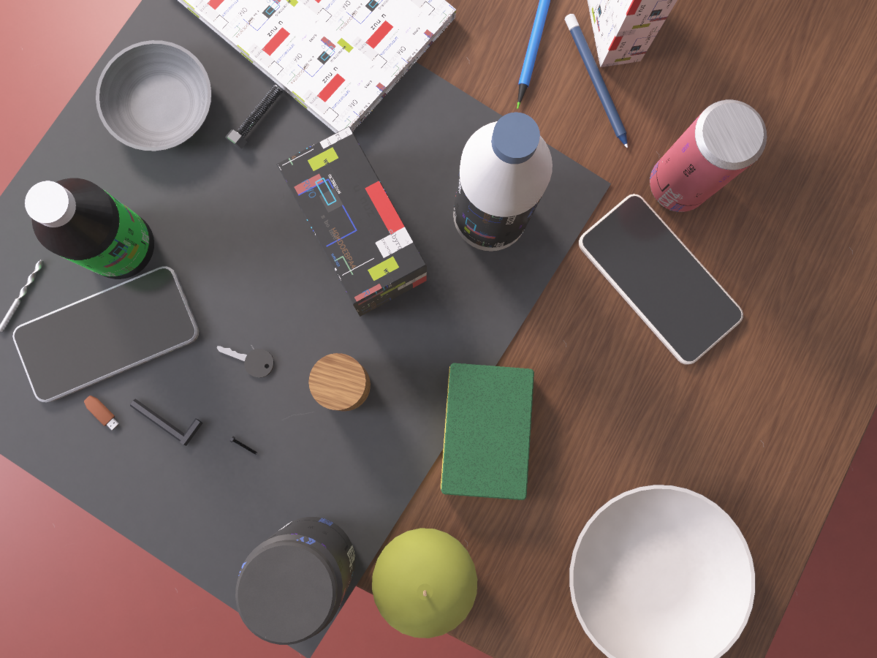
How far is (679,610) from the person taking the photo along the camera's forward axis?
0.71m

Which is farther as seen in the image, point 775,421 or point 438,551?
point 775,421

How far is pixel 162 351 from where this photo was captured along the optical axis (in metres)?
0.72

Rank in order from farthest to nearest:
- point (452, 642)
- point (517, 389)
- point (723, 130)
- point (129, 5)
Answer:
point (129, 5) → point (452, 642) → point (517, 389) → point (723, 130)

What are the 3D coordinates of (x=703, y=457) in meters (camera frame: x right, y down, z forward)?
(0.227, 0.110, 0.730)

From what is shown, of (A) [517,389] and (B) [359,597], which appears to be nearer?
(A) [517,389]

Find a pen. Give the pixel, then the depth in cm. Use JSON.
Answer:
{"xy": [596, 78], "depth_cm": 75.6}

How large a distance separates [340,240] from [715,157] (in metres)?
0.29

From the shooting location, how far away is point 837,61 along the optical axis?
0.77m

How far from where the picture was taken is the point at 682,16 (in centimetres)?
77.4

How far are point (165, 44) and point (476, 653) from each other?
3.342 feet

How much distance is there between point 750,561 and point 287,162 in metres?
0.49

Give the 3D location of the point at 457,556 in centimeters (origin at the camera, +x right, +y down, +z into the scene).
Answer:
(1.4, 17.5, 65.7)

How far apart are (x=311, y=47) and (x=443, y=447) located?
36.4 centimetres

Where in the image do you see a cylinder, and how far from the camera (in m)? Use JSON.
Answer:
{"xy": [339, 382], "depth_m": 0.668}

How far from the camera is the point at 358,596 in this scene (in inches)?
53.36

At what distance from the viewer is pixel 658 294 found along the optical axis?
0.74 m

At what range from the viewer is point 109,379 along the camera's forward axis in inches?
28.57

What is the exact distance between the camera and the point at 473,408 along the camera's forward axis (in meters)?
0.70
